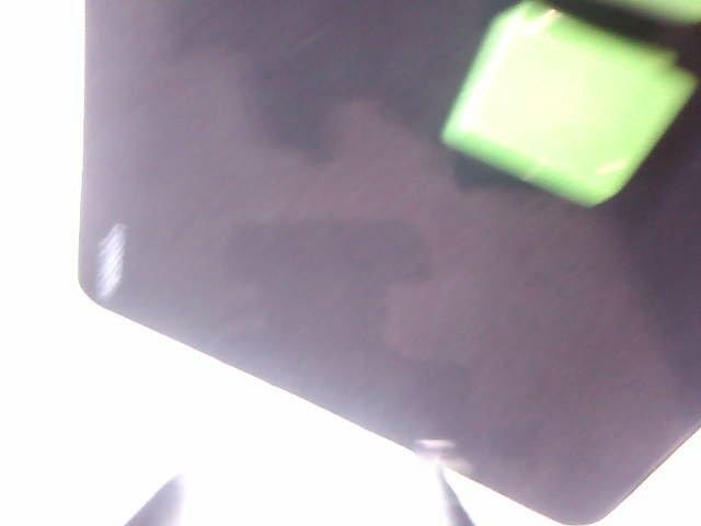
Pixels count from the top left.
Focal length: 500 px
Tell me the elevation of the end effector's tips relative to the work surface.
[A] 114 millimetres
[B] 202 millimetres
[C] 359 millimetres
A
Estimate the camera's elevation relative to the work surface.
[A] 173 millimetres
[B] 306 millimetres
A
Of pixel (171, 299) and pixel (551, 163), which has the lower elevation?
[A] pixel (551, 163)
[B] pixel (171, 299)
B
